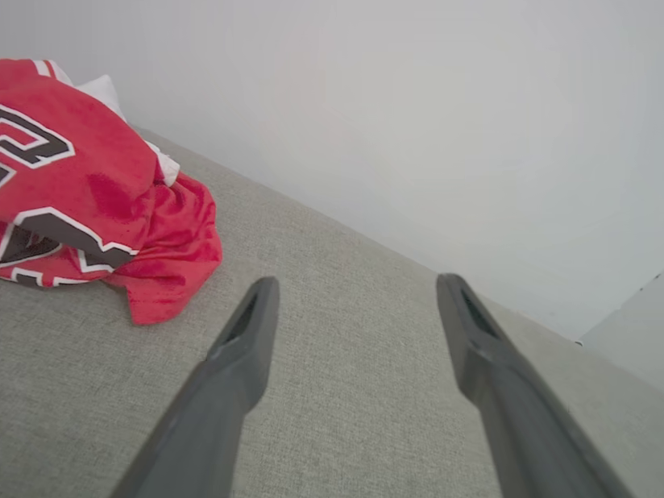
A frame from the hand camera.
### Which is nearest the camera out of the garment at x=24, y=182 and the spot at x=63, y=334? Answer in a sentence.
It's the garment at x=24, y=182.

### How far does the spot at x=205, y=421 lie from the point of view of this shot? Tell me briefly.
6.7cm from the camera.

### I want to know how far the spot at x=240, y=167 is from the camera. Tell me briefly.
Approximately 59.5cm.

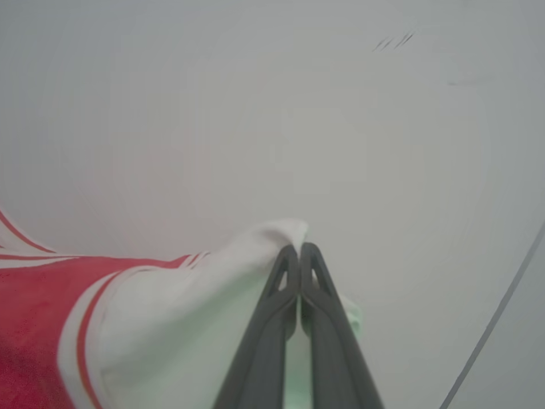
### Which is nearest the camera out of the spot at x=230, y=32 and the spot at x=504, y=163? Answer in a sentence.
It's the spot at x=504, y=163.

### How far does the spot at x=485, y=159 lie from the point of view of this shot? Tell me briefly.
35.2cm from the camera.

### I want to know how far the spot at x=378, y=293 is from the camera. Tell me briefly.
Approximately 38.5cm.

